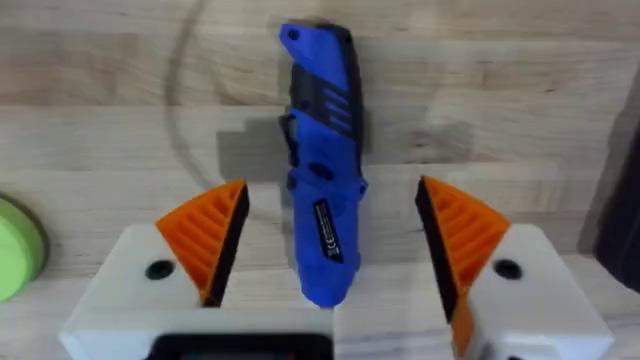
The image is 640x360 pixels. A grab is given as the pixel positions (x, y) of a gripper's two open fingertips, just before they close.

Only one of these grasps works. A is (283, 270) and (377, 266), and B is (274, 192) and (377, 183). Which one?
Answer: B

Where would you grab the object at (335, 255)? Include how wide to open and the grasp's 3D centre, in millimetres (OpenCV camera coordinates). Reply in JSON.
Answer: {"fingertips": [[272, 179], [378, 167]], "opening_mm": 77, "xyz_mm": [1, -1, 262]}

